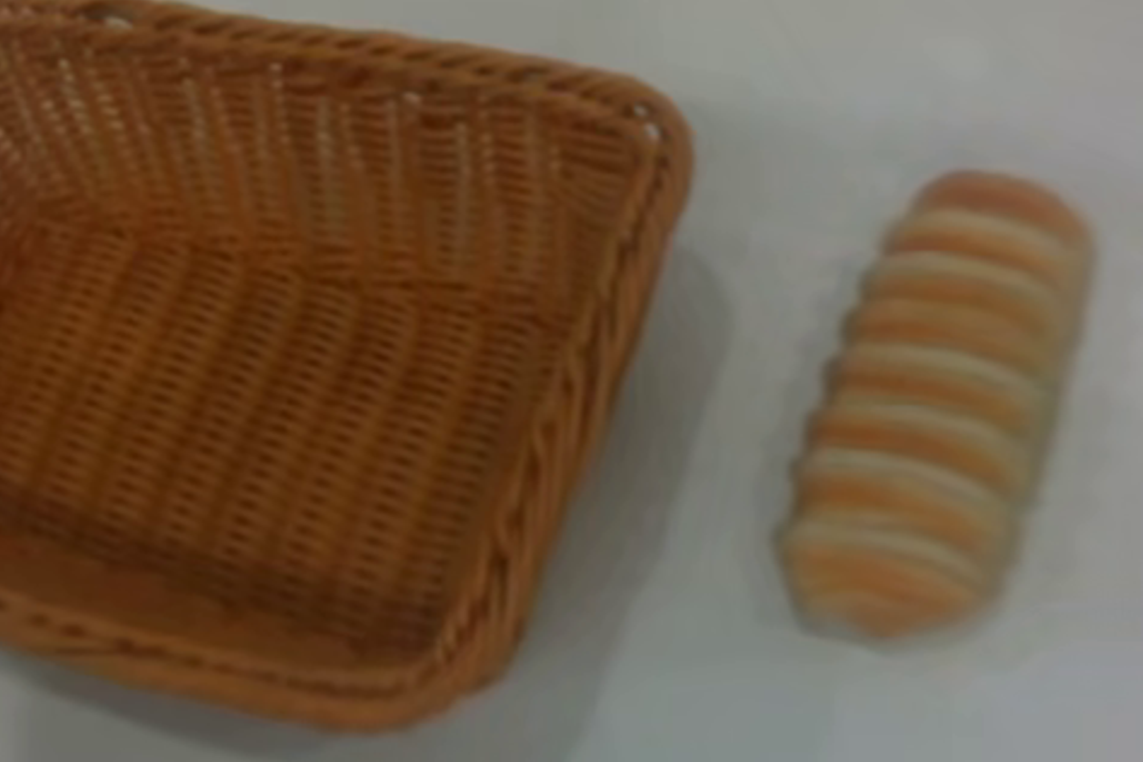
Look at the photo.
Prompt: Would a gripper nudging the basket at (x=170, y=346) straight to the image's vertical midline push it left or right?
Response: Right.

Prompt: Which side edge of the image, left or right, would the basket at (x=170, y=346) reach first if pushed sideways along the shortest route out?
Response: Left.

